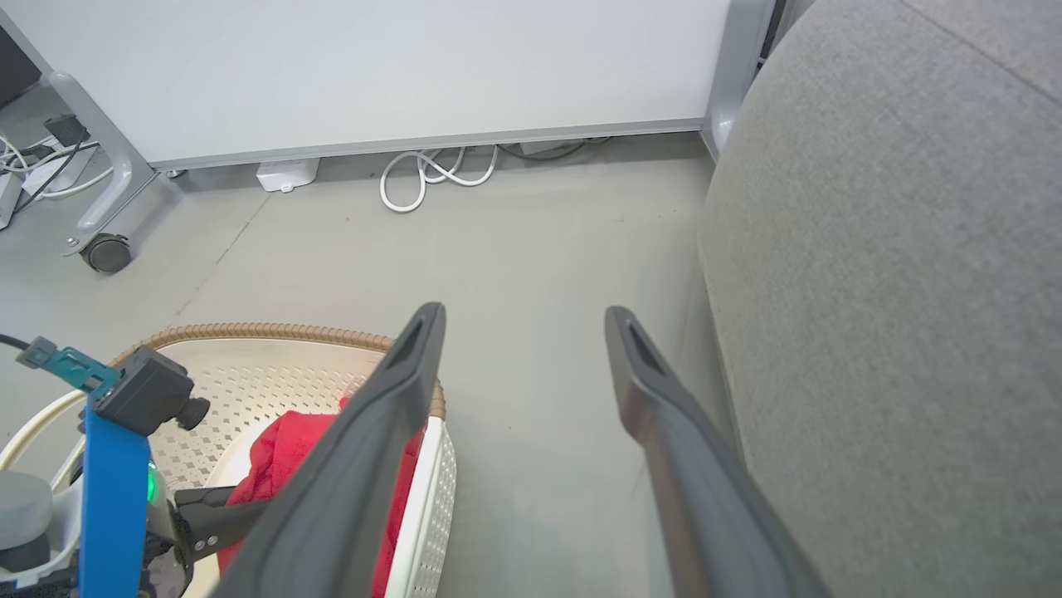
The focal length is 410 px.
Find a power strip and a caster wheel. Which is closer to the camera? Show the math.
Power strip: pixel (287, 175), depth ≈ 69.9 cm
Caster wheel: pixel (104, 254), depth ≈ 60.2 cm
Compare the depths: 60.2 < 69.9
Closer to the camera: caster wheel
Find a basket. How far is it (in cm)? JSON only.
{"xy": [274, 331], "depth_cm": 31.6}
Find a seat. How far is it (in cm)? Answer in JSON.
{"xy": [896, 291], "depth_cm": 14.1}
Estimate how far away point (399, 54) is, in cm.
53.0
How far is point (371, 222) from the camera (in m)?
0.634
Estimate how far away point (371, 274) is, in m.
0.564
